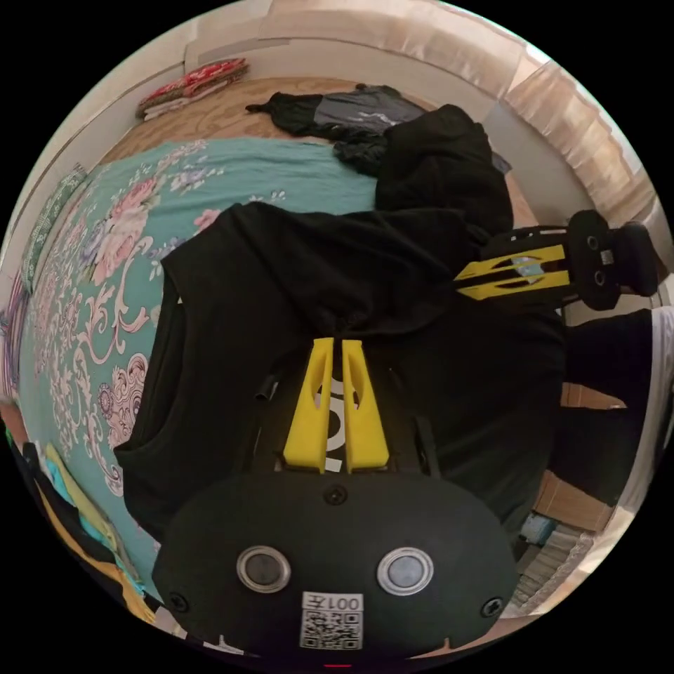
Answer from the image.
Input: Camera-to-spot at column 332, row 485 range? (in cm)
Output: 4.8 cm
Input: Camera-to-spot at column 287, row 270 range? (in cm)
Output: 19.5 cm
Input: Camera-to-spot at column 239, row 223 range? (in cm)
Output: 18.9 cm
